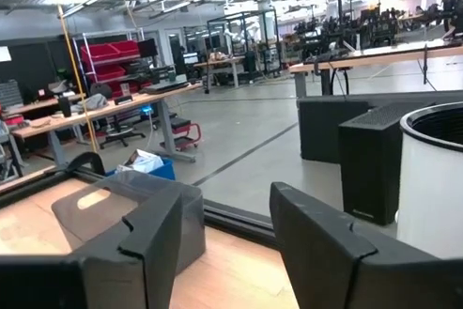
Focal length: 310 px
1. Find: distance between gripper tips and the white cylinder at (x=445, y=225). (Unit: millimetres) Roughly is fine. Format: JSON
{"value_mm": 100}
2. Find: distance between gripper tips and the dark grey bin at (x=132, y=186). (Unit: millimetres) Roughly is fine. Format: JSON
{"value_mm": 411}
